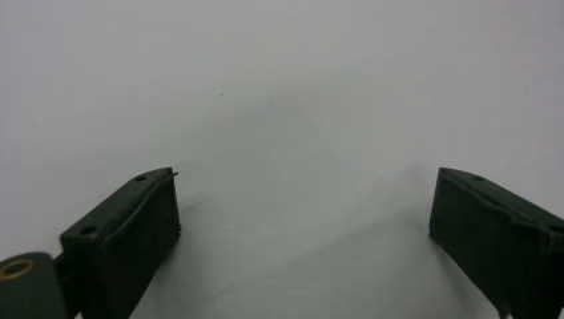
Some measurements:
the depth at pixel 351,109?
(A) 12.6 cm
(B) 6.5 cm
(A)
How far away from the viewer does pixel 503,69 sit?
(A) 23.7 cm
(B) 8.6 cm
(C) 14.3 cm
(C)
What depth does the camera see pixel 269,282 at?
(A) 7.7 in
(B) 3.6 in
(B)
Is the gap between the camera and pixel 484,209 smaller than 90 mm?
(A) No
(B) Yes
(B)
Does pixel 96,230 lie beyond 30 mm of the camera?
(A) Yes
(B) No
(A)
